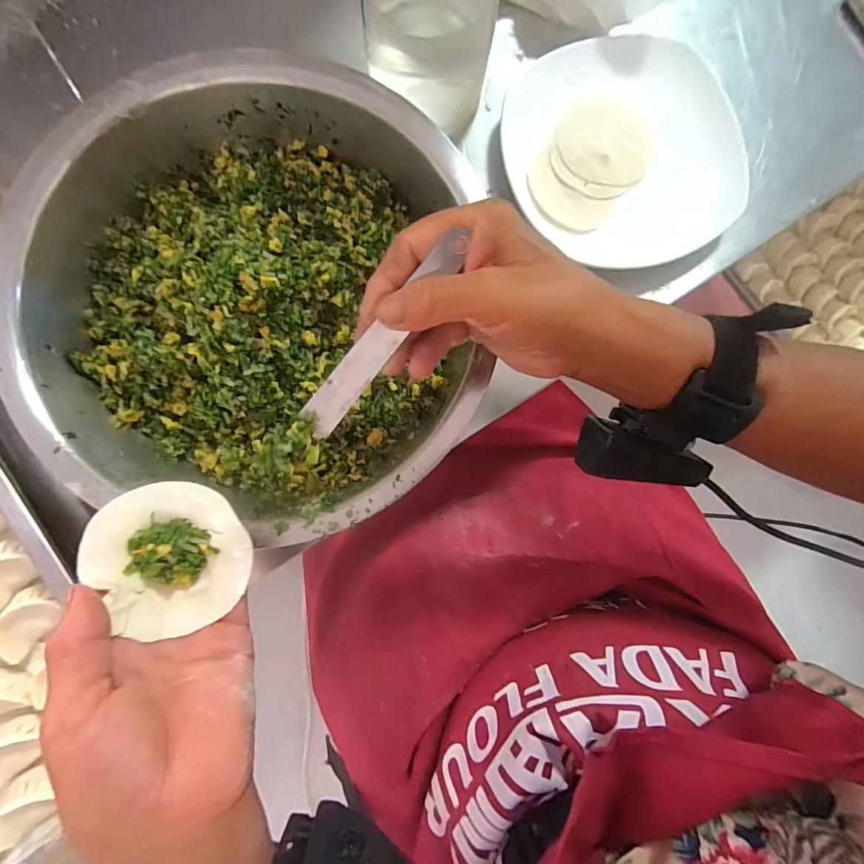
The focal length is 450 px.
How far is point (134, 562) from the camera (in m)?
0.20
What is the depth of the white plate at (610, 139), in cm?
34.5
